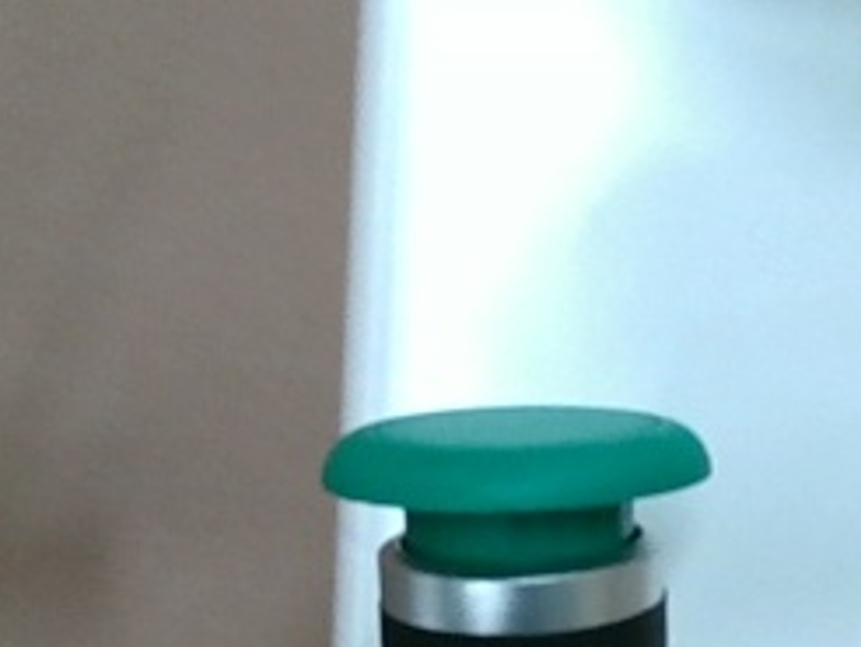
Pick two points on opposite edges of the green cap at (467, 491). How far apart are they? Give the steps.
Actual span: about 3.4 cm
Opposite edges: (330, 491), (670, 491)
Span in pixels = 670 - 330 = 340 px
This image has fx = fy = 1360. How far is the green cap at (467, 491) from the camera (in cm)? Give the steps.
Depth = focal length * actual span / span in pixels = 1360 * 3.4 / 340 = 13.6 cm
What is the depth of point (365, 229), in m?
0.273
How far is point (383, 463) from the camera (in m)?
0.133
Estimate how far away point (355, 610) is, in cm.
22.6
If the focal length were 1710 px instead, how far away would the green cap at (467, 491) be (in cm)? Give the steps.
Depth = focal length * actual span / span in pixels = 1710 * 3.4 / 340 = 17.1 cm
